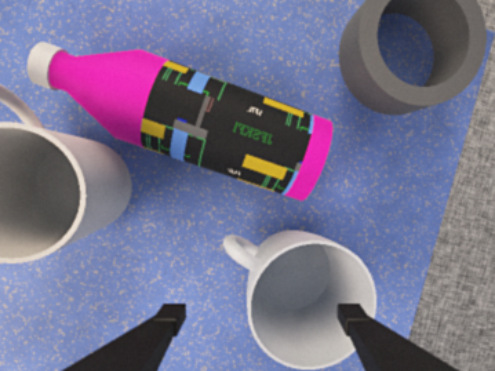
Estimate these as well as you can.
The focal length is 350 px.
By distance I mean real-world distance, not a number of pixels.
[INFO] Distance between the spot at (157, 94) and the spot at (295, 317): 211 millimeters
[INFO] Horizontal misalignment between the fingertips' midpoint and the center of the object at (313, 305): 53 millimeters
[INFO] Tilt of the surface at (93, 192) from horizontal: 90°
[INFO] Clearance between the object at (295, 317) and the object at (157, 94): 25 millimeters
